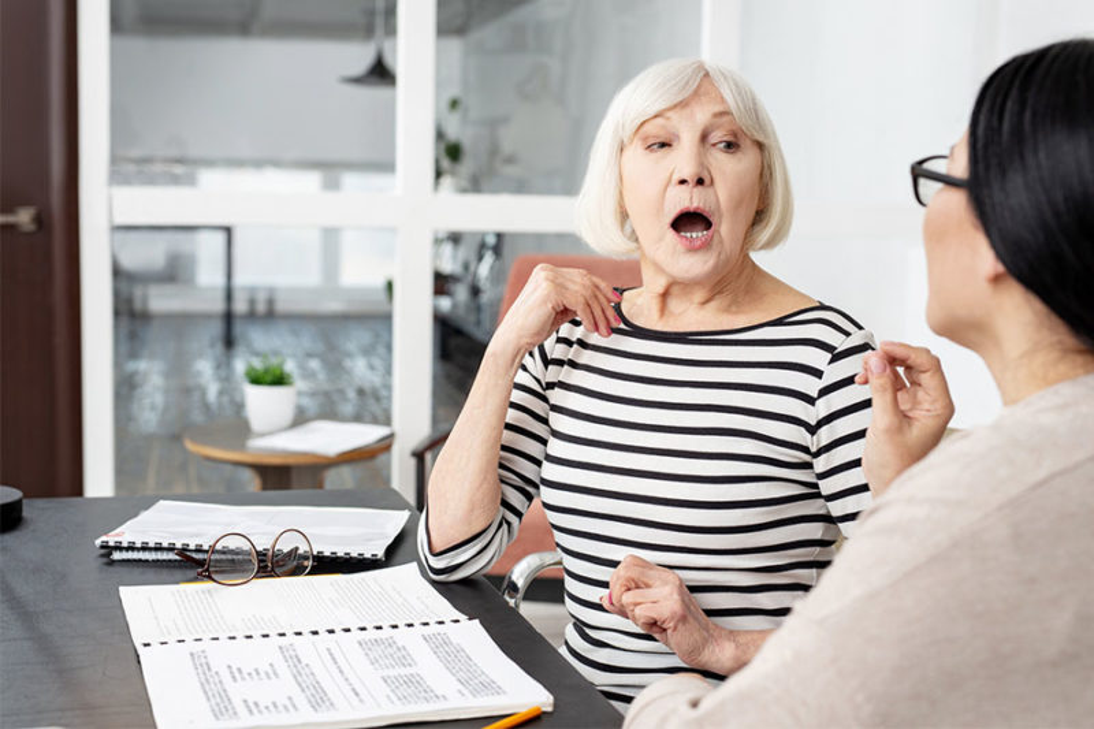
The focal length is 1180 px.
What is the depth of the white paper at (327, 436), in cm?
302.5
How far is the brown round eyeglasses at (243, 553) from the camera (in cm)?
138.7
